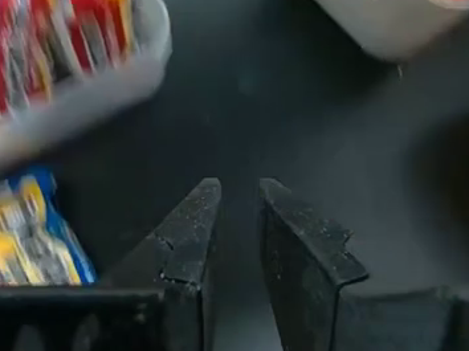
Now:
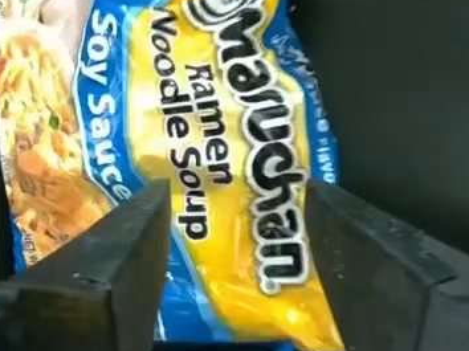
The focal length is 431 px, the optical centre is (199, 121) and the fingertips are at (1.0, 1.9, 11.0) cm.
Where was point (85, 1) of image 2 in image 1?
out of view
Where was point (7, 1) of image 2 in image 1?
out of view
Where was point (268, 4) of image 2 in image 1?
[41, 213]
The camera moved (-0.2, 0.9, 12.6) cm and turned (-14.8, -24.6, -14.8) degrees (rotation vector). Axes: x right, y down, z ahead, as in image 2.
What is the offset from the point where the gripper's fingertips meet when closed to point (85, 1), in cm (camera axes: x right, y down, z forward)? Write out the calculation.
Same point in image 1: out of view, so can't triangulate
Depth: about 12.3 cm
Right of the camera = (x - centre x) * depth / focal length = (85 - 199) * 12.3 / 431 = -3.3 cm
Down from the camera = (y - centre y) * depth / focal length = (1 - 121) * 12.3 / 431 = -3.4 cm
Offset = (right, down, depth) - fingertips = (-3.3, -3.4, 12.3) - (1.0, 1.9, 11.0) = (-4.3, -5.3, 1.3) cm
Between the fingers? no
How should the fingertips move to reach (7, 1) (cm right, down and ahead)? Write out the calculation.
Same point in image 1: out of view, so can't triangulate
Depth: about 13.8 cm
Right of the camera = (x - centre x) * depth / focal length = (7 - 199) * 13.8 / 431 = -6.1 cm
Down from the camera = (y - centre y) * depth / focal length = (1 - 121) * 13.8 / 431 = -3.8 cm
Offset = (right, down, depth) - fingertips = (-6.1, -3.8, 13.8) - (1.0, 1.9, 11.0) = (-7.1, -5.7, 2.8) cm
Between the fingers? no
